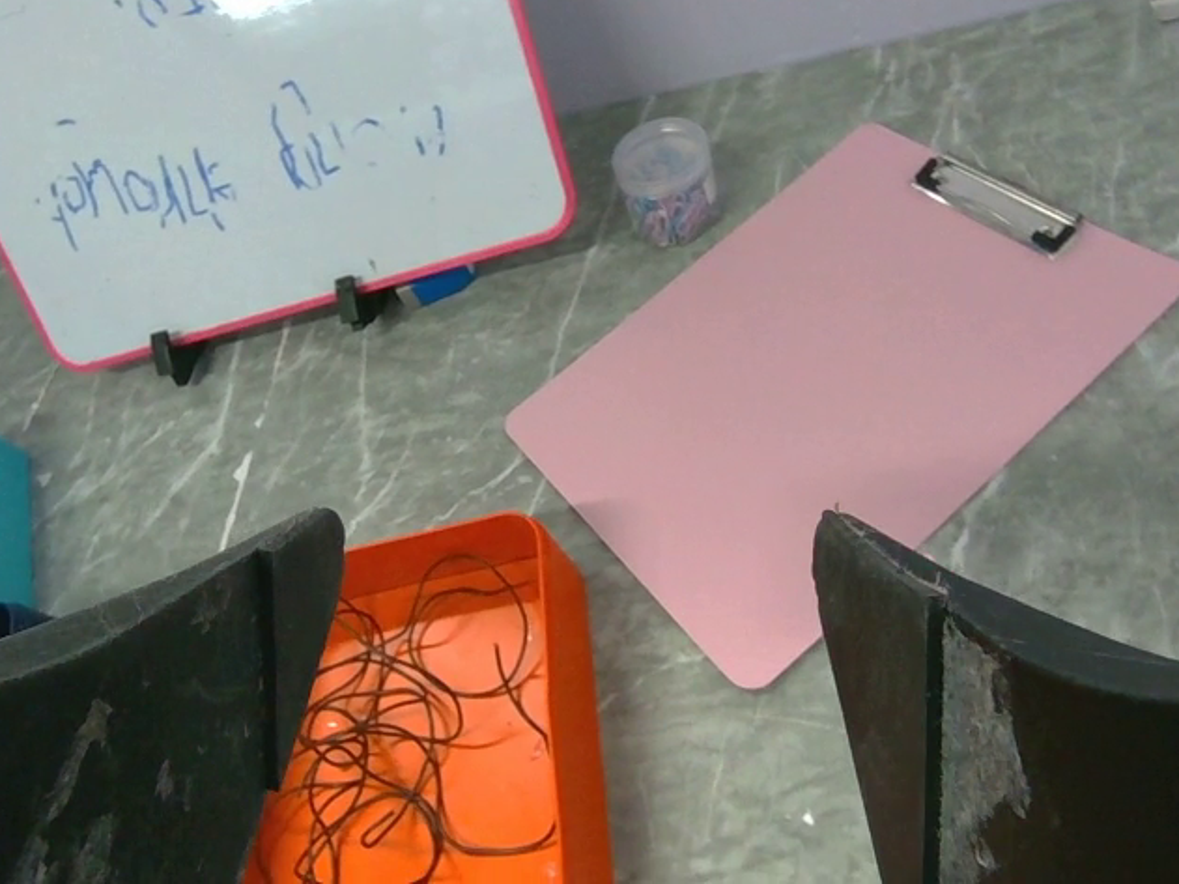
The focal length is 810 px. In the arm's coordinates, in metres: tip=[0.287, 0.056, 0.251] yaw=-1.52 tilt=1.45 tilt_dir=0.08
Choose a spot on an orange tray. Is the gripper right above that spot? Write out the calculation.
Orange tray: at (524, 785)
Going straight down, the gripper lands at: (754, 776)
Offset right in the picture: about -0.106 m
Offset up in the picture: about 0.000 m
Picture right, in the arm's axes = (cos(yaw), sin(yaw)) = (cos(-1.52), sin(-1.52)) = (0.051, -0.999)
Picture up, in the arm's axes = (-sin(yaw), cos(yaw)) = (0.999, 0.051)
Move = offset right * picture right + offset up * picture up = -0.106 * (0.051, -0.999) + 0.000 * (0.999, 0.051) = (-0.005, 0.106) m
Goal = tip + move = (0.287, 0.056) + (-0.005, 0.106) = (0.282, 0.162) m
Length of the move = sqrt((-0.005)^2 + 0.106^2) = 0.106 m
Lined up (within 0.02 m)? 0.106 >= 0.02, so no
